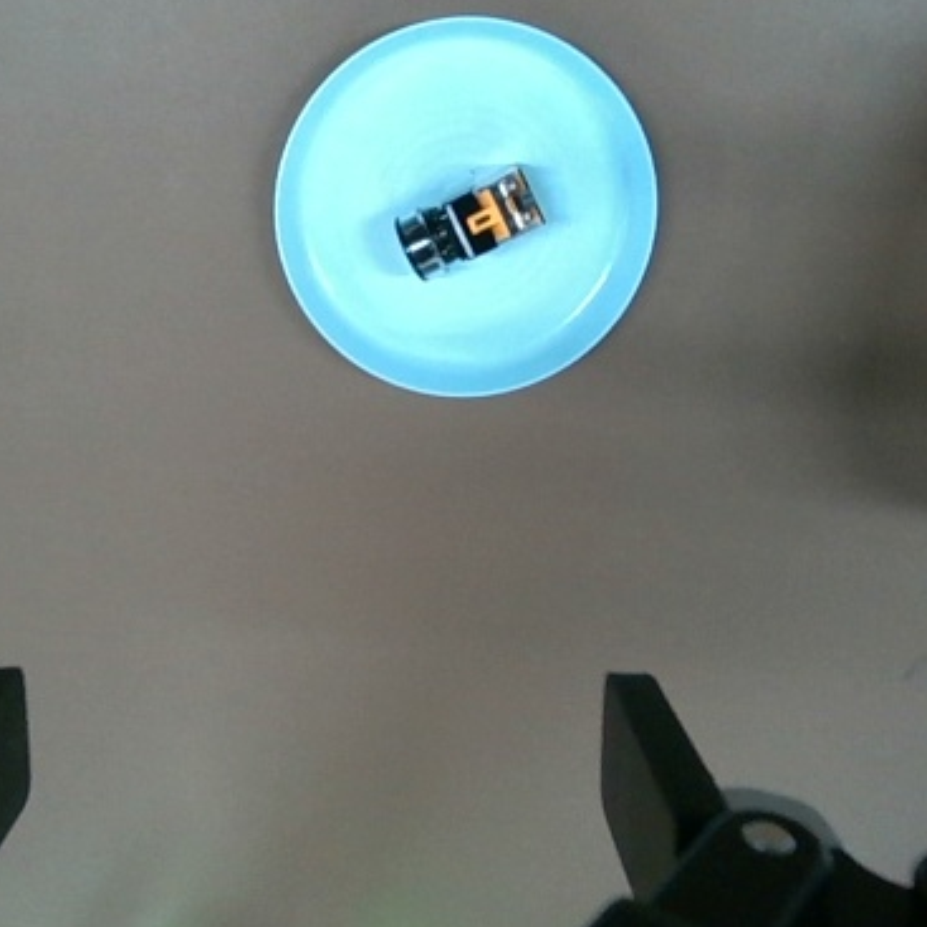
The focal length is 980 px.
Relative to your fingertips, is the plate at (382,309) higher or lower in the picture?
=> Higher.
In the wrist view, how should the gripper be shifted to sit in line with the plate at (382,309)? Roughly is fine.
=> 1 cm right, then 6 cm up.
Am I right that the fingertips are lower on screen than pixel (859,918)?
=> No.
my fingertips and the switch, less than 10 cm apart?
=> No.
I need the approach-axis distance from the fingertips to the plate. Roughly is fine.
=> About 35 cm.
